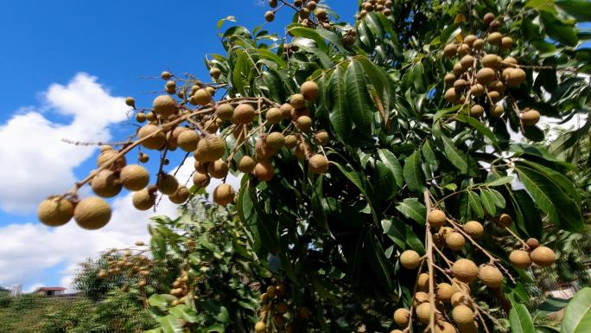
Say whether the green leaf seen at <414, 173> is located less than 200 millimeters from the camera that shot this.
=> no
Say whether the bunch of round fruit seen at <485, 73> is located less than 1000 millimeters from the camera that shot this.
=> yes
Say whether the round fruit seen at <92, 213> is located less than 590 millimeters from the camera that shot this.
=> yes
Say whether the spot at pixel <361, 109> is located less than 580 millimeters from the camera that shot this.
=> yes
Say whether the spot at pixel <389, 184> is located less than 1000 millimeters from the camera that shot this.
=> yes
